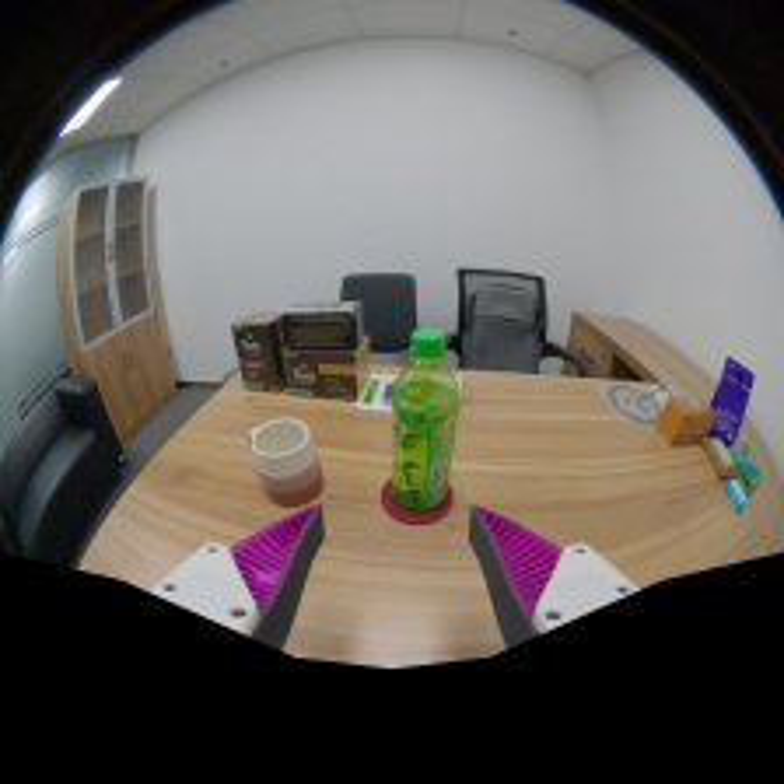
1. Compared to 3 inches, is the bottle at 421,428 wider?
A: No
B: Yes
A
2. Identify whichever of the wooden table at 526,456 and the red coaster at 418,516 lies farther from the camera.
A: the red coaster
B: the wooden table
B
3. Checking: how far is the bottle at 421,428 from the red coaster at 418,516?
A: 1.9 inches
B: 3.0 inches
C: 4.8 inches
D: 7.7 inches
C
